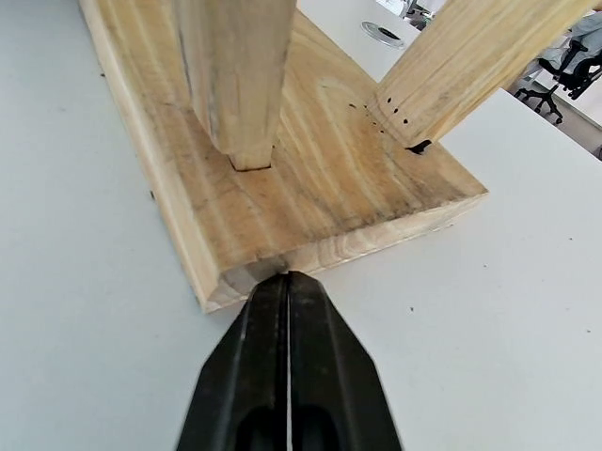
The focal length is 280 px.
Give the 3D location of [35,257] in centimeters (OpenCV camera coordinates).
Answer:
(-8.7, 0.3, 9.5)

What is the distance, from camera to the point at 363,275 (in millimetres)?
124

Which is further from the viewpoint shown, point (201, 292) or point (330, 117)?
point (330, 117)

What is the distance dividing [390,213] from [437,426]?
7.7cm

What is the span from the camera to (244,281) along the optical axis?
8.8 cm

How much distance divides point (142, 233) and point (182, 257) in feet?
0.070

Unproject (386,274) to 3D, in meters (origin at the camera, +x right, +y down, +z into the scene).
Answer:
(0.040, 0.011, 0.128)

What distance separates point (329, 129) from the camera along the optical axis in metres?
0.130

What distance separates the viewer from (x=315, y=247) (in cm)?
9.3

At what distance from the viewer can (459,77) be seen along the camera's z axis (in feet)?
0.402

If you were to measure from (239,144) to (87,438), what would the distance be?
9.1cm

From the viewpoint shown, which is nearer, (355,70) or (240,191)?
(240,191)

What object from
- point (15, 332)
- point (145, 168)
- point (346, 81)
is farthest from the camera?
point (346, 81)

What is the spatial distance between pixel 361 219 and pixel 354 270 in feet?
0.095

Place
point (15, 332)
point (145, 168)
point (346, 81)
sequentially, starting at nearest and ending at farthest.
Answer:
point (15, 332) → point (145, 168) → point (346, 81)

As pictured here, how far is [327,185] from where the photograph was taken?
0.107 metres

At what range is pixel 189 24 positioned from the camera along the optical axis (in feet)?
0.218

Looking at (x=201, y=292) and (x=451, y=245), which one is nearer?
(x=201, y=292)

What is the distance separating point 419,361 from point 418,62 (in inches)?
5.25

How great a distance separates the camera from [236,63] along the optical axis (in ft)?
0.228

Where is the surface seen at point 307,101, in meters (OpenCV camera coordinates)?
(0.005, -0.071, 0.137)

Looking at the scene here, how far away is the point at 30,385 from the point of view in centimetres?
7.8

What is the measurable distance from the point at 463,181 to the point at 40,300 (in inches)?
7.09
